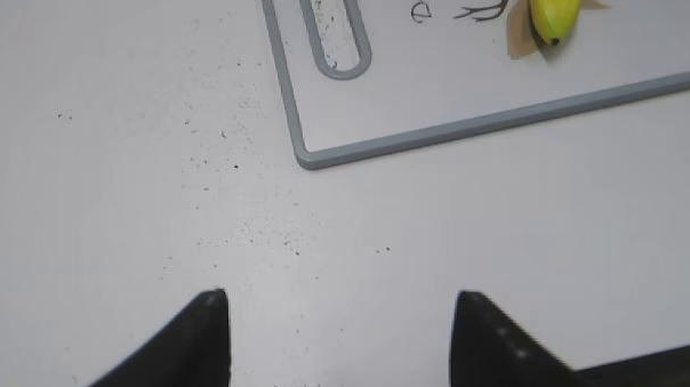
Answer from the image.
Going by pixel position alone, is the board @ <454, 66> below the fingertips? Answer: No.
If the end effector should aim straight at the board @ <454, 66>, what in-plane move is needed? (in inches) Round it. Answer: 3 inches to the right; 0 inches up.
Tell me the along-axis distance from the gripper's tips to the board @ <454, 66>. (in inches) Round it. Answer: Around 12 inches.
